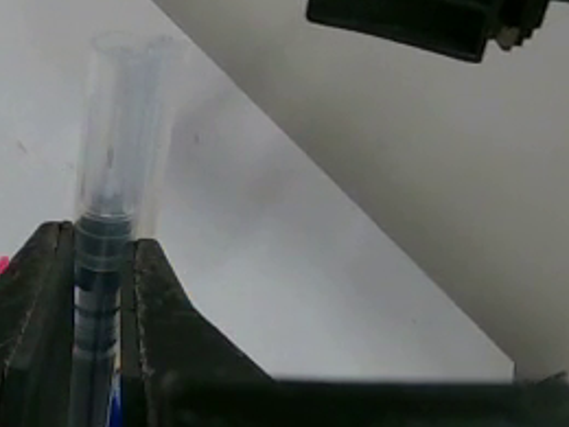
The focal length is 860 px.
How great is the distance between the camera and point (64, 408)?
0.14 m

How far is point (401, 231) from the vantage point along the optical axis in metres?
0.85

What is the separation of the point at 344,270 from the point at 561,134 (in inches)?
8.97

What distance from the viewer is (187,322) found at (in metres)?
0.10

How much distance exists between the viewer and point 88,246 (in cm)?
14.0

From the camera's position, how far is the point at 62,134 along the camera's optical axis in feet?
1.79

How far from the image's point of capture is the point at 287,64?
0.81m

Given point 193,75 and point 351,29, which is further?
point 193,75

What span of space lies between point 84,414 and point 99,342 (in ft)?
0.04

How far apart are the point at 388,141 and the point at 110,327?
2.257 ft

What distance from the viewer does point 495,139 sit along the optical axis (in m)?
0.79

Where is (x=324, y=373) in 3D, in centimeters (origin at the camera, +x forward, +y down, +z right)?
(59.2, 10.5, 2.5)

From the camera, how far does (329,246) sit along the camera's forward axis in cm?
70.5

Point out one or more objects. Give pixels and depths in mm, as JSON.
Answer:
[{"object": "pen", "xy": [93, 351], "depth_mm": 144}]

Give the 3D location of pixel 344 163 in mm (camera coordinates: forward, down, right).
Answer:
(836, -48, 54)

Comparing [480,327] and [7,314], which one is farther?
[480,327]

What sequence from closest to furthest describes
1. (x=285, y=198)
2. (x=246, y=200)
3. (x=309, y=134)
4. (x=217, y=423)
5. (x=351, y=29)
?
(x=217, y=423), (x=351, y=29), (x=246, y=200), (x=285, y=198), (x=309, y=134)

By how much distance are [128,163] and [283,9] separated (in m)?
0.68
